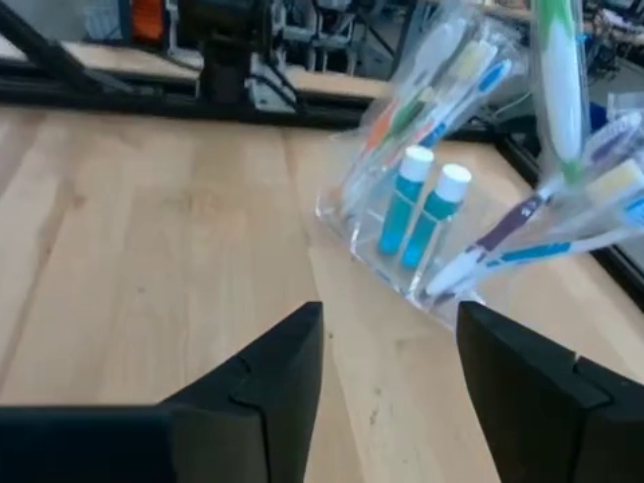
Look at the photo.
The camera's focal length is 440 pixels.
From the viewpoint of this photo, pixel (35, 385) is 9.7 inches away.
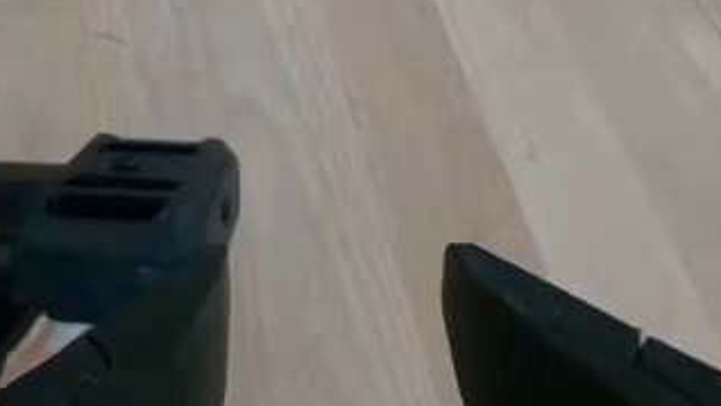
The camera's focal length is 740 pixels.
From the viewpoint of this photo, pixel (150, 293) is 3.4 inches away.
